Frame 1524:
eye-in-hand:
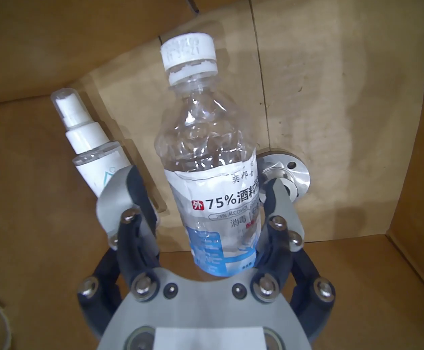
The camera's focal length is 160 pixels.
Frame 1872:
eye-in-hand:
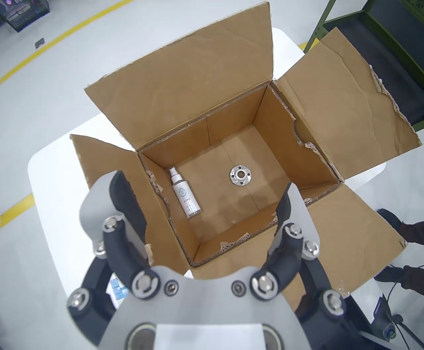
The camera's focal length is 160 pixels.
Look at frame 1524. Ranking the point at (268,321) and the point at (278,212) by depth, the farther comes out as the point at (278,212).
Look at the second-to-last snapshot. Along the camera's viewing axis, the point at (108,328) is 48 millimetres out.
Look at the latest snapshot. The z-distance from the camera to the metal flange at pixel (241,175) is 427 millimetres.
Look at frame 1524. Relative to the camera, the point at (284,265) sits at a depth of 69 millimetres.
